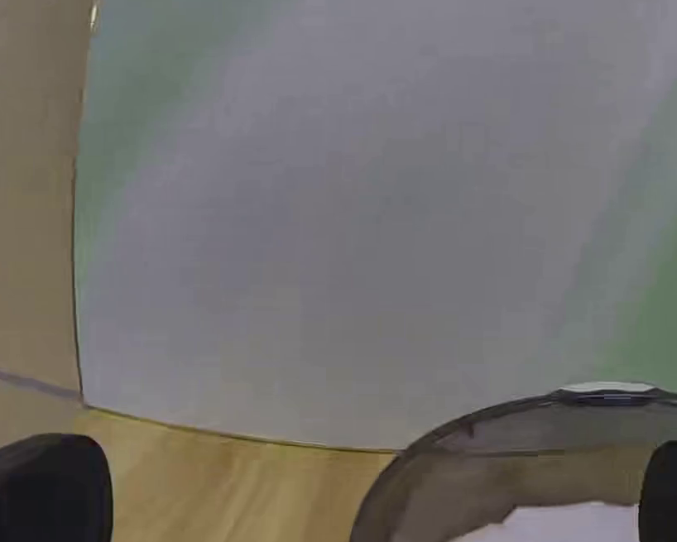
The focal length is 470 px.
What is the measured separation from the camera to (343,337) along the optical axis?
552mm

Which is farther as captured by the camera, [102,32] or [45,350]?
[45,350]

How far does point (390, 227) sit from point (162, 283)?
29.5cm

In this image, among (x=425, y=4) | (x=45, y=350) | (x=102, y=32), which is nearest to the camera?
(x=425, y=4)

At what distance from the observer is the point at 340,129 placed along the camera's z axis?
52.1 cm

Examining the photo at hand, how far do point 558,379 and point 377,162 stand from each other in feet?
1.110

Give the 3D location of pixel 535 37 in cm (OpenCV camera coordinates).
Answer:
(23.0, -27.1, 47.2)

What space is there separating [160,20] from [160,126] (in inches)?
5.78

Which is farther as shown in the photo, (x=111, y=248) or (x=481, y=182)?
(x=111, y=248)

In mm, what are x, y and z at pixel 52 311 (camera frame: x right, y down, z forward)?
(-420, 70, 617)

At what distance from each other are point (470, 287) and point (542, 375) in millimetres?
142

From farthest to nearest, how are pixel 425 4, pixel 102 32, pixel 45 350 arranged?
pixel 45 350
pixel 102 32
pixel 425 4

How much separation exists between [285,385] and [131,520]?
24.4cm

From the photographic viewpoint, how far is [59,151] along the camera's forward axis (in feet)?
1.913

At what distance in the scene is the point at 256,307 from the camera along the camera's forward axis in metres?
0.563

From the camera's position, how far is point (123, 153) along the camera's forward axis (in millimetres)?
565

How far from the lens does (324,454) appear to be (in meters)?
0.561

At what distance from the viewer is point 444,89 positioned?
1.632 ft

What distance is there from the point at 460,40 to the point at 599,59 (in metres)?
0.174

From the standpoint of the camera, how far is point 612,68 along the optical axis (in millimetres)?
461

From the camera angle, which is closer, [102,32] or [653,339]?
[653,339]

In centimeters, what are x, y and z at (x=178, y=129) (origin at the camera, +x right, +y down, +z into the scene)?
(-20.3, -17.1, 54.9)

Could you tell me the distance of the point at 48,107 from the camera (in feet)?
1.900
